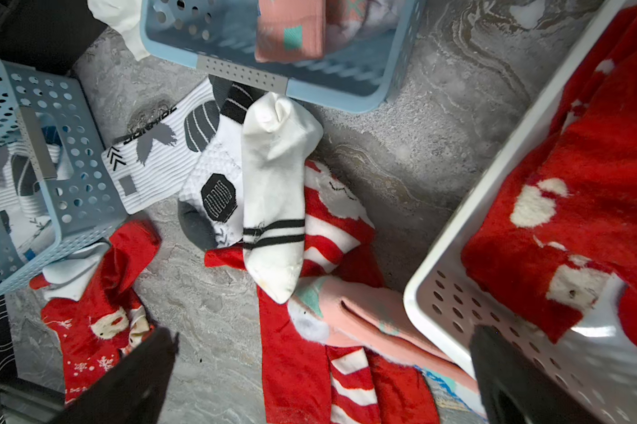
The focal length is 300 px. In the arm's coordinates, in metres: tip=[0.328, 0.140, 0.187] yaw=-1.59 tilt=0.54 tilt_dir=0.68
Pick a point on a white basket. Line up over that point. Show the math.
White basket: pixel (443, 301)
Where the gripper would land: (402, 225)
Gap right in the image ≈ 0.035 m
Gap up in the image ≈ -0.033 m
Image right, in the arm's axes = (cos(yaw), sin(yaw)) = (cos(-1.59), sin(-1.59)) = (-0.019, -1.000)
Image up, in the arm's axes = (-sin(yaw), cos(yaw)) = (1.000, -0.019)
Move = gap right × image right + gap up × image up = 0.035 × (-0.019, -1.000) + (-0.033) × (1.000, -0.019) = (-0.034, -0.034) m
Target = tip + move = (0.328, 0.140) + (-0.034, -0.034) = (0.294, 0.106) m
Length of the move = √((-0.034)² + (-0.034)²) = 0.048 m
Lined up before the move (within 0.02 m)? 0.048 ≥ 0.02, so no
